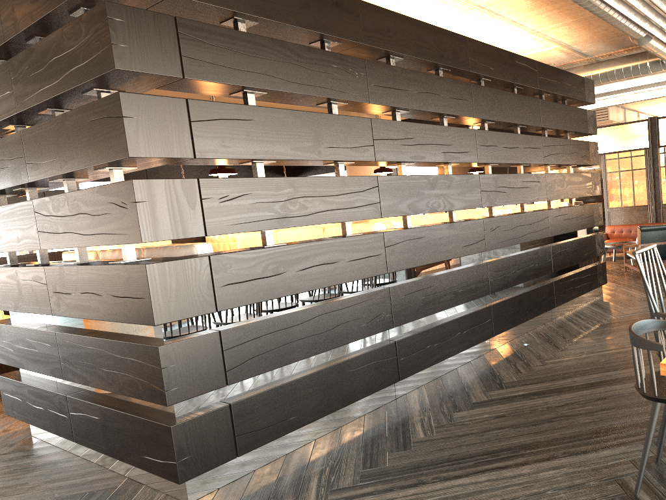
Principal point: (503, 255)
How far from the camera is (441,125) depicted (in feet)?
14.0

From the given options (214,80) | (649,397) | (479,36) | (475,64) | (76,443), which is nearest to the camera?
(649,397)

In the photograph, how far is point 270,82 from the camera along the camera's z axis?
3.02 meters

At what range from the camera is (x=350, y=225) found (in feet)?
11.9

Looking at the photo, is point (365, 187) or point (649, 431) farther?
point (365, 187)

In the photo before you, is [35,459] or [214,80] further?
[35,459]

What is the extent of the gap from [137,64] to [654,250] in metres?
2.71

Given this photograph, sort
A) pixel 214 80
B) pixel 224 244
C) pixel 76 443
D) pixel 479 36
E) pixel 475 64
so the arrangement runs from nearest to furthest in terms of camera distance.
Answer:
pixel 214 80
pixel 76 443
pixel 475 64
pixel 479 36
pixel 224 244

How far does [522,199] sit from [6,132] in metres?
3.87

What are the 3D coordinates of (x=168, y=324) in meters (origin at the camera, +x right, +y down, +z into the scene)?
(-1.61, 0.33, 2.60)

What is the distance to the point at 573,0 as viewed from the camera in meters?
4.08

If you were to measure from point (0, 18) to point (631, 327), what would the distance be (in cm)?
377

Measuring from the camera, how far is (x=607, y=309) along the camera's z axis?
6.18 meters

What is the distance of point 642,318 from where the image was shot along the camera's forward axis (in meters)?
5.63

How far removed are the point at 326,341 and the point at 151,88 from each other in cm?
164

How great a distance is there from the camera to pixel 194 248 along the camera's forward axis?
2.97 m

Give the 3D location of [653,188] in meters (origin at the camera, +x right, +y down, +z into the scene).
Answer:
(3.08, -1.39, 11.21)

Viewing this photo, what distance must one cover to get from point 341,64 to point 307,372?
1933mm

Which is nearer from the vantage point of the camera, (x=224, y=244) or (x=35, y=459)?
(x=35, y=459)

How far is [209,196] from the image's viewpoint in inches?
107

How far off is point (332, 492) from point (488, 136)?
3.19m

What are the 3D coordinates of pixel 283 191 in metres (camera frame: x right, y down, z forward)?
(-1.26, -0.37, 3.08)

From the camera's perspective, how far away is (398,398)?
12.7 ft
